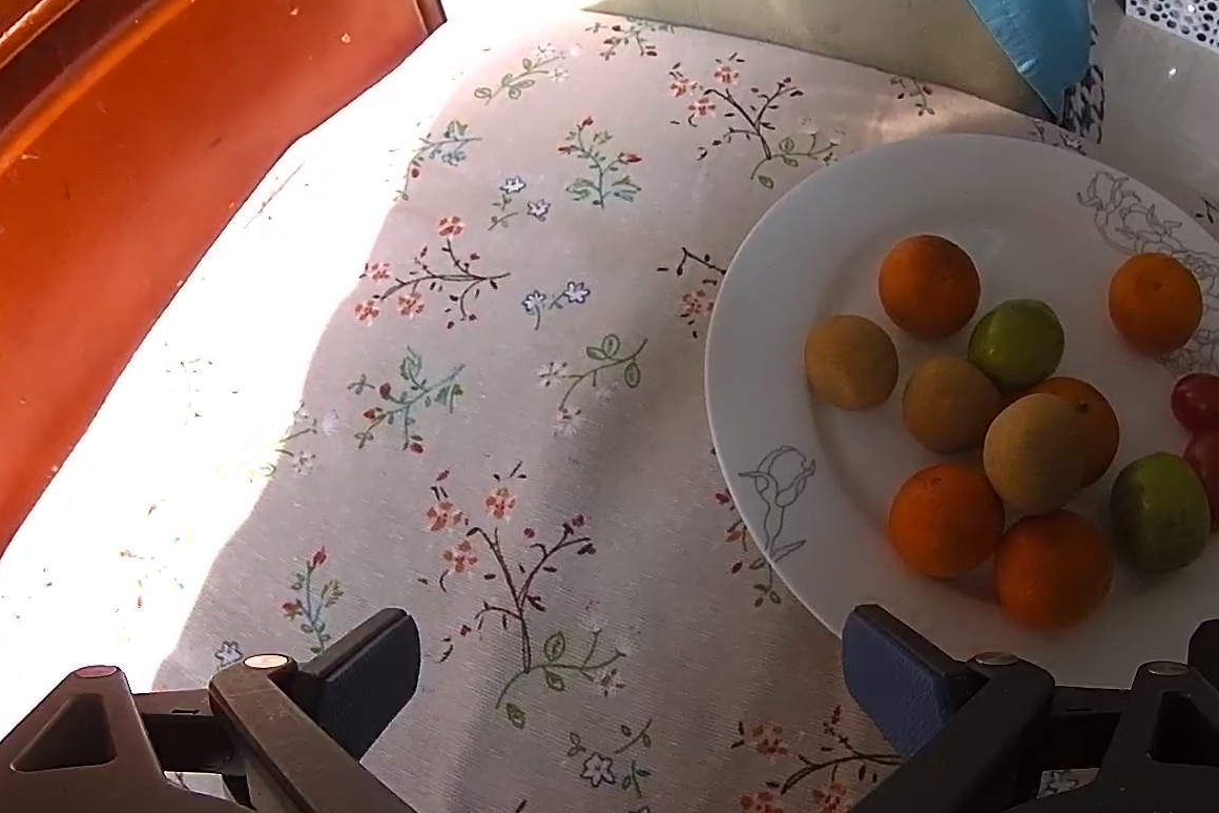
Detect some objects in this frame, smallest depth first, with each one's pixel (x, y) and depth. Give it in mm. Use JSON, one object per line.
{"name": "orange fruit", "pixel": [1052, 570], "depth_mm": 170}
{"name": "brown round fruit", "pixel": [1033, 455], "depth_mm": 172}
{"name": "green lime", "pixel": [1160, 507], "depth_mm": 173}
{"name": "orange fruit", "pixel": [946, 520], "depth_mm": 183}
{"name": "orange fruit", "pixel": [1098, 422], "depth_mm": 190}
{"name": "brown round fruit", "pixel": [949, 405], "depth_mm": 200}
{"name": "green lime", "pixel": [1018, 343], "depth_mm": 203}
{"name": "orange fruit", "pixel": [1155, 302], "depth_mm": 203}
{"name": "brown round fruit", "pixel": [850, 362], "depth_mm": 213}
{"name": "orange fruit", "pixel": [928, 285], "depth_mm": 216}

